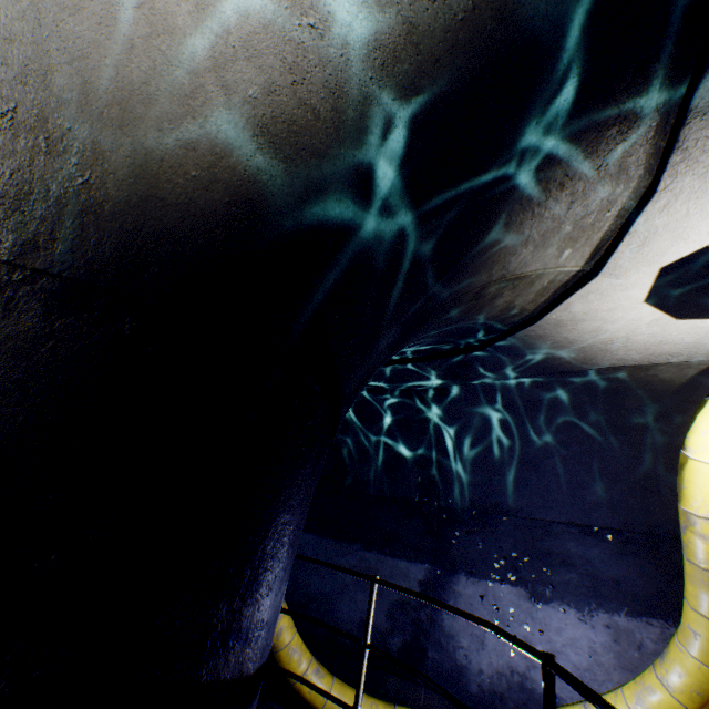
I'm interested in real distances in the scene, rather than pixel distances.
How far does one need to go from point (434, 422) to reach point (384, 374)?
4.87 feet

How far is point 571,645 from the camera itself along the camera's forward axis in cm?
450

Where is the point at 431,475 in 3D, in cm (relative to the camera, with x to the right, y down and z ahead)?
(139, 219, 639)

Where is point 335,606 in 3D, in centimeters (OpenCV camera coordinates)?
(-34, 445, 627)

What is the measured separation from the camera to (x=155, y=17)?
1274mm

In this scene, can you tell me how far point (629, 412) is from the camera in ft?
14.3

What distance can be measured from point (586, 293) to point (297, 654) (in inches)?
216

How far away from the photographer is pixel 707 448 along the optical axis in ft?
10.1

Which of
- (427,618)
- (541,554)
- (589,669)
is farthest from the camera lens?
(427,618)

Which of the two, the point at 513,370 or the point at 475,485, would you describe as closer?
the point at 513,370

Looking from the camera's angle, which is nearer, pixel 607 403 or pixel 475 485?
pixel 607 403

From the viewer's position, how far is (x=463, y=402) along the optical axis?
560 cm

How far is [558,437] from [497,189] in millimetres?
4177

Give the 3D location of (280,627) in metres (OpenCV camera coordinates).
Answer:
(-0.96, 3.57, 4.64)

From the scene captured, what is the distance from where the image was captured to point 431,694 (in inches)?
202

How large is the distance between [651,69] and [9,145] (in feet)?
9.12

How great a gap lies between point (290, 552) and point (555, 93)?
2.67 meters

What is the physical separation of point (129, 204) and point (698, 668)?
565cm

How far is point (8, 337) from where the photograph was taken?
1230 millimetres

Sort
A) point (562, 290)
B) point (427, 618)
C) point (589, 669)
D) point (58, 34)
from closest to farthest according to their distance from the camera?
point (58, 34) < point (562, 290) < point (589, 669) < point (427, 618)

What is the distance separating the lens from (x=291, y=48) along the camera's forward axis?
4.52 feet

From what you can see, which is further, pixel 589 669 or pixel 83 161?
pixel 589 669

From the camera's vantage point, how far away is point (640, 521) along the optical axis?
4.47m
